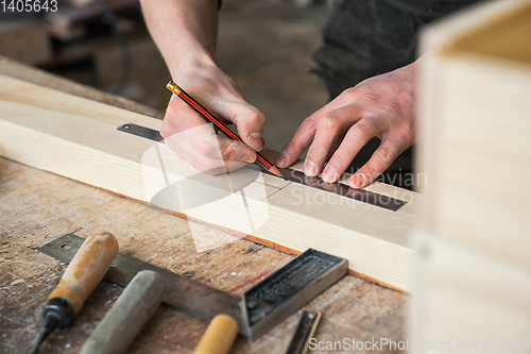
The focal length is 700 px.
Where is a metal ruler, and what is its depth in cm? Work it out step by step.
Location: (297, 177)
Edges: (117, 128), (401, 206)
Size in pixels = sqrt((401 - 117)**2 + (206 - 128)**2) = 295 px
True size ~ 31.1 cm
Depth = focal length * true size / size in pixels = 700 * 31.1 / 295 = 73.8 cm
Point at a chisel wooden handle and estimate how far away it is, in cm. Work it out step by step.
Location: (83, 273)
Edges: (62, 325), (110, 234)
Size in pixels = sqrt((110 - 62)**2 + (325 - 234)**2) = 103 px
True size ~ 9.5 cm
Depth = focal length * true size / size in pixels = 700 * 9.5 / 103 = 64.6 cm
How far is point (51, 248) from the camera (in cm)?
71.7
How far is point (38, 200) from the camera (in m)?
0.797
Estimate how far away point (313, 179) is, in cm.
76.6
